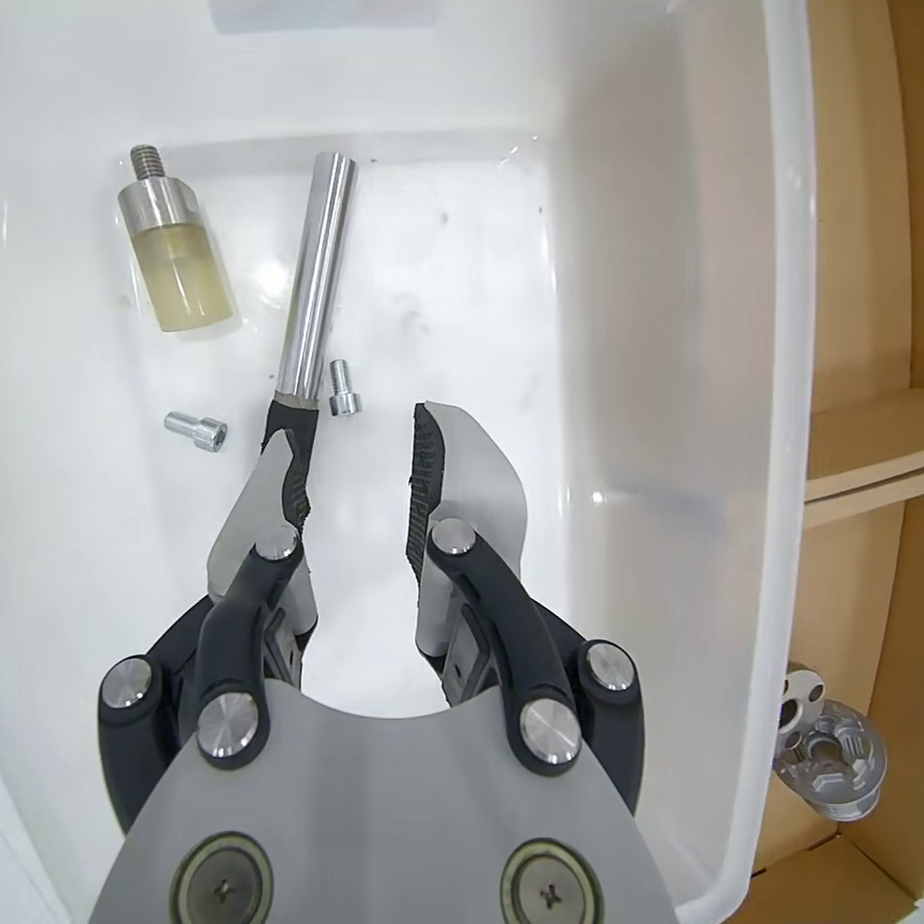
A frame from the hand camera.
Okay, and how long is the cylinder?
(a) 12.7 centimetres (b) 6.5 centimetres
(b) 6.5 centimetres
Not the length, the width: how wide is the cylinder?
(a) 2.4 centimetres (b) 1.1 centimetres
(a) 2.4 centimetres
Please determine how far apart the steel rod seen at (x=318, y=275) and the cylinder seen at (x=172, y=249) are.
(a) 8.8 centimetres (b) 4.9 centimetres
(b) 4.9 centimetres
Which object, the steel rod or the cylinder, has more distance to the camera?
(a) the cylinder (b) the steel rod
(b) the steel rod
